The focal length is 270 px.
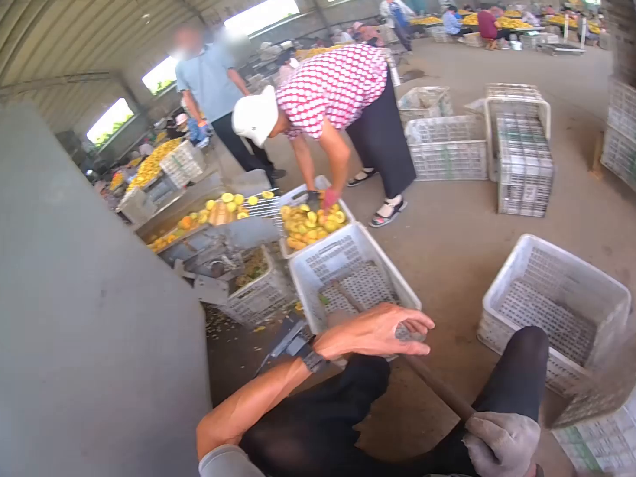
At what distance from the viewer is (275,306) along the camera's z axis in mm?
1286

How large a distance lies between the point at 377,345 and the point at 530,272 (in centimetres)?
91.6

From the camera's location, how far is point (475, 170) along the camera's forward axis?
1.29 meters

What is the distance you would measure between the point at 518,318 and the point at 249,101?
1.44 meters

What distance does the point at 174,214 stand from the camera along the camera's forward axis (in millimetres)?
1347

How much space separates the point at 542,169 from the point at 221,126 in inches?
81.57

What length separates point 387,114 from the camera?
125.5cm

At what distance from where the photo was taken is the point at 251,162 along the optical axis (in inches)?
86.47

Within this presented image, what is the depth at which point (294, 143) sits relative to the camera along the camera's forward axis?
52.39 inches

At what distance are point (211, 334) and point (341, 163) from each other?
1.16 metres

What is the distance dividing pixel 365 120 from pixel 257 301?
44.54 inches

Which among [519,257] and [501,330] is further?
[519,257]

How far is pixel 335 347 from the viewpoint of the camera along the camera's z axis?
340 mm

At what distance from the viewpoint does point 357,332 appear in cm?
34.4

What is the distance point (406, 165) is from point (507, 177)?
576 mm

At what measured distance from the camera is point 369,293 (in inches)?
47.46

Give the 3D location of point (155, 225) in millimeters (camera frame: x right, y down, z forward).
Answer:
(-949, -77, 1353)

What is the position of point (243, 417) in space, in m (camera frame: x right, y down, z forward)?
(-0.107, 0.254, 0.305)

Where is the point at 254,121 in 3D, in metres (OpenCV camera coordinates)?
(-0.270, -0.495, 1.031)
